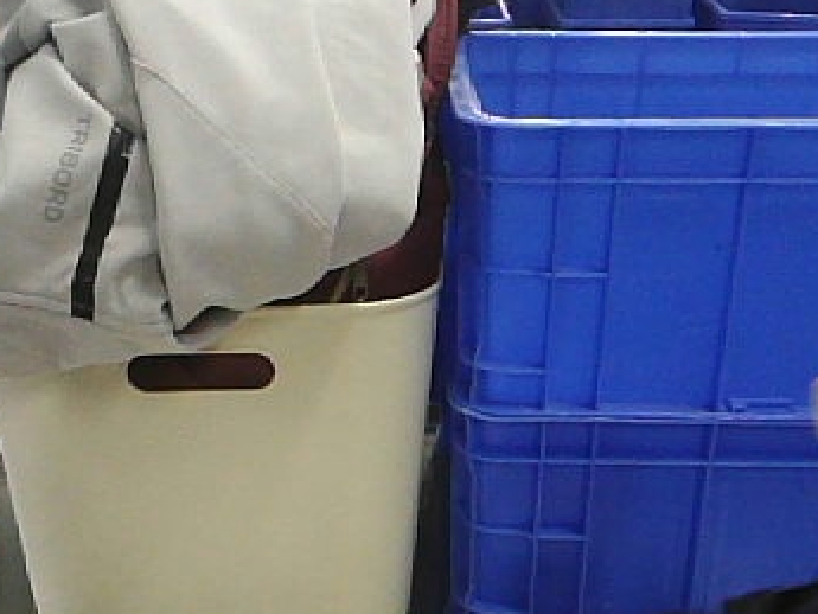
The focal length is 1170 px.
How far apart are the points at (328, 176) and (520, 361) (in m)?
0.168
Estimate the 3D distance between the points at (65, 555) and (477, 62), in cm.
46.7
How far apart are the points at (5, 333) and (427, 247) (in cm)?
23.1
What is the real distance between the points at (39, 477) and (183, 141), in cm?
23.8
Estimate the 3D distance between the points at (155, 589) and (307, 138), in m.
0.286
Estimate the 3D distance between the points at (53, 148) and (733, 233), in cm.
33.3
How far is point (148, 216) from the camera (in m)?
0.486
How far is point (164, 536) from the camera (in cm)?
65.2
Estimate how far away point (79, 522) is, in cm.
64.8
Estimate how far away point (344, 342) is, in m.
0.607
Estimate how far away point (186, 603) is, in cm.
67.4
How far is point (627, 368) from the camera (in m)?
0.628
